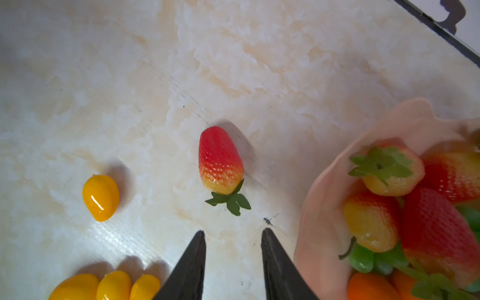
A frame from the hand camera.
**If the camera image is displayed rotated a half-turn, which side, right or left, would the slim red strawberry at x=220, y=166 be on relative to the yellow-orange tomato at x=100, y=189?**
left

**If the image were flipped horizontally, which would be further left, the yellow-orange tomato at x=100, y=189 or the slim red strawberry at x=220, y=166?**
the slim red strawberry

